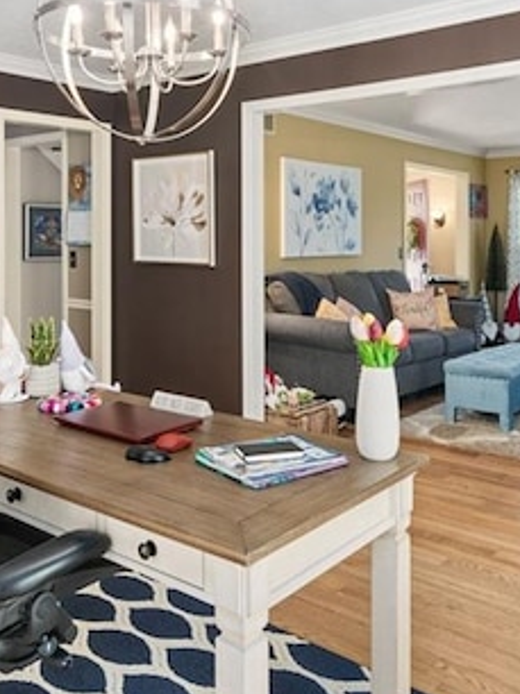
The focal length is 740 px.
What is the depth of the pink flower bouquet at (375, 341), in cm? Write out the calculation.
Edge pixels: (350, 335), (409, 335)
Actual size ≈ 15.0 cm
Apparent size = 409 − 350 = 59 px
Depth = focal length × actual size ÷ apparent size = 740 × 15.0 ÷ 59 = 188.1 cm
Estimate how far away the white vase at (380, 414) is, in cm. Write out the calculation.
Edge pixels: (377, 366), (377, 461)
Actual size ≈ 24.2 cm
Apparent size = 461 − 366 = 95 px
Depth = focal length × actual size ÷ apparent size = 740 × 24.2 ÷ 95 = 188.5 cm
